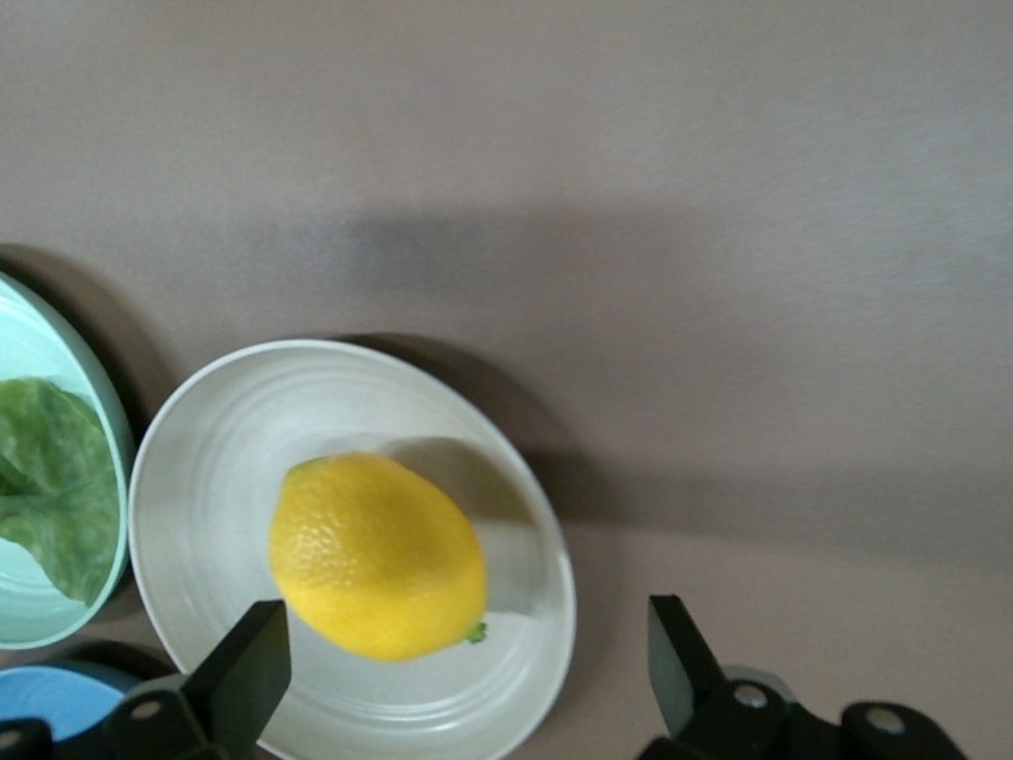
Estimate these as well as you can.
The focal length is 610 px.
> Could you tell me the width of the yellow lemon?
2.6 inches
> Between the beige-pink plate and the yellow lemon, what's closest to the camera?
the yellow lemon
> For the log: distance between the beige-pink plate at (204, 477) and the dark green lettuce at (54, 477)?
4.1 inches
